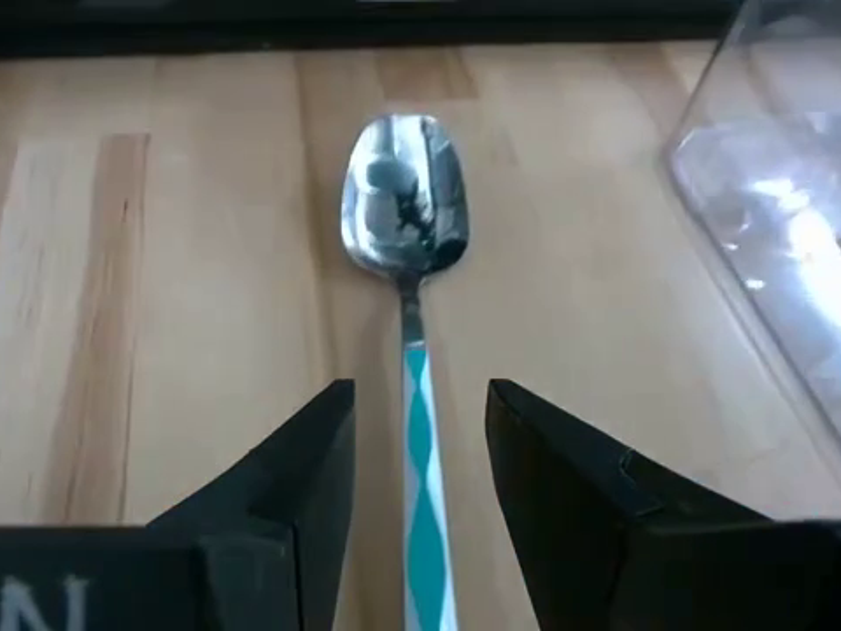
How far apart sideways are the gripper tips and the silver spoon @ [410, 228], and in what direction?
0.2 centimetres to the left.
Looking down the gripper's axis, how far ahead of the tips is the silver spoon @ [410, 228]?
Roughly 7.0 centimetres.
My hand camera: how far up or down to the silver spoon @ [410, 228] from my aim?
1.9 centimetres up.
